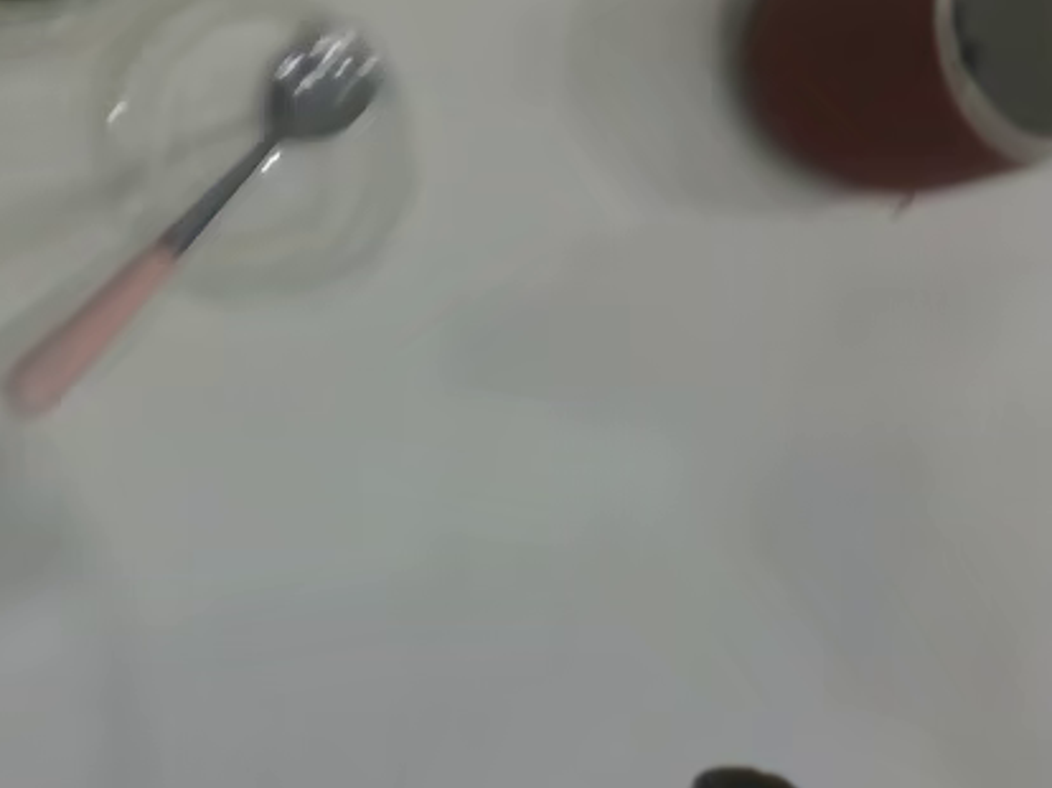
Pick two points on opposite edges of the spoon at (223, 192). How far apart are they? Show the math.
Actual span ≈ 14.2 cm
Opposite edges: (23, 413), (361, 41)
Apparent span = √((361 − 23)² + (413 − 41)²) = 503 px
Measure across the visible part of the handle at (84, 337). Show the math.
Actual span ≈ 6.1 cm
Opposite edges: (14, 408), (172, 250)
Apparent span = √((172 − 14)² + (408 − 250)²) = 223 px
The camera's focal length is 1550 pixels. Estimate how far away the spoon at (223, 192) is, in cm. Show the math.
Depth = focal length × actual span ÷ apparent span = 1550 × 14.2 ÷ 503 = 43.8 cm
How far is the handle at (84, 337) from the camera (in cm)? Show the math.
Depth = focal length × actual span ÷ apparent span = 1550 × 6.1 ÷ 223 = 42.4 cm
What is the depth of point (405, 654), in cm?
47.3
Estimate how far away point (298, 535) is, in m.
0.455
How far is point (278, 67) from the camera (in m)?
0.434
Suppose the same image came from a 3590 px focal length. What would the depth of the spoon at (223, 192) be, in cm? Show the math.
Depth = focal length × actual span ÷ apparent span = 3590 × 14.2 ÷ 503 = 101.3 cm
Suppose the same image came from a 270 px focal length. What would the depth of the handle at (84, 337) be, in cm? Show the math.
Depth = focal length × actual span ÷ apparent span = 270 × 6.1 ÷ 223 = 7.4 cm
